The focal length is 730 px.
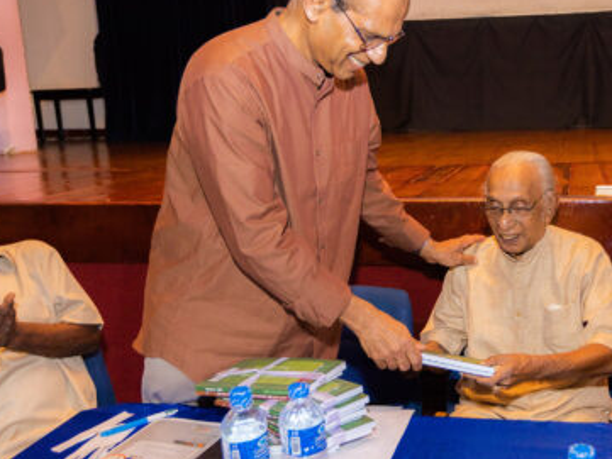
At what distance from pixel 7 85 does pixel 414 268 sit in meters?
4.69

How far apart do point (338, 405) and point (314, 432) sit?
0.78 ft

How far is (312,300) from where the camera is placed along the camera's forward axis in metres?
1.68

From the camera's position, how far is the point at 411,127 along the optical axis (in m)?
7.78

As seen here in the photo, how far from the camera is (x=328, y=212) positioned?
1946mm

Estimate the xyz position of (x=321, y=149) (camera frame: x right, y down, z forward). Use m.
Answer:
(0.04, -0.21, 1.91)

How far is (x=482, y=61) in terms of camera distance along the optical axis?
7357 millimetres

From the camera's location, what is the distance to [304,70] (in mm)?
1810

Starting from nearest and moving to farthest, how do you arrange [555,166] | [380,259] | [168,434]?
[168,434], [380,259], [555,166]

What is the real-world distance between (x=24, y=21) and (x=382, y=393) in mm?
8492

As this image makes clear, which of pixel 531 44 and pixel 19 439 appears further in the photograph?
pixel 531 44

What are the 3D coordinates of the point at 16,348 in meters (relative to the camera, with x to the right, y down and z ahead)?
(-0.83, 0.34, 2.20)

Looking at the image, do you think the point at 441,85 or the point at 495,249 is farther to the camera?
the point at 441,85

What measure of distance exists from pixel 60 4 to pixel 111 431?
8563 millimetres

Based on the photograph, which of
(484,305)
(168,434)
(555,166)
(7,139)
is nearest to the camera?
(168,434)

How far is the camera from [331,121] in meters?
1.93

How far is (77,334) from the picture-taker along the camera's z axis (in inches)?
92.5

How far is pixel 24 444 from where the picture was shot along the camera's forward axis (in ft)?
7.52

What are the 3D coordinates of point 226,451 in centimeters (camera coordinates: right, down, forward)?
(-13, 38, 127)

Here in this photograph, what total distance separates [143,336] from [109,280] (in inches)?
60.0

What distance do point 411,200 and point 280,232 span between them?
4.62ft

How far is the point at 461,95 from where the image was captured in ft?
24.7

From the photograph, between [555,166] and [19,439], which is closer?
[19,439]
